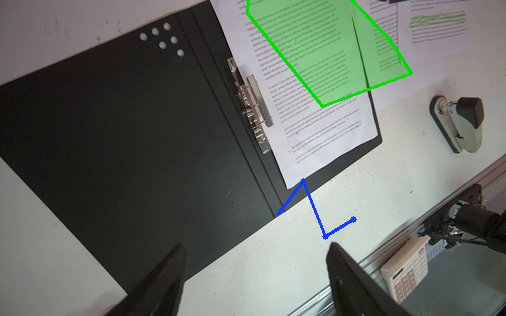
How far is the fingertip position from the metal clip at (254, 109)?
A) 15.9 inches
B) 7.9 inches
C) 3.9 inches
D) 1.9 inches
B
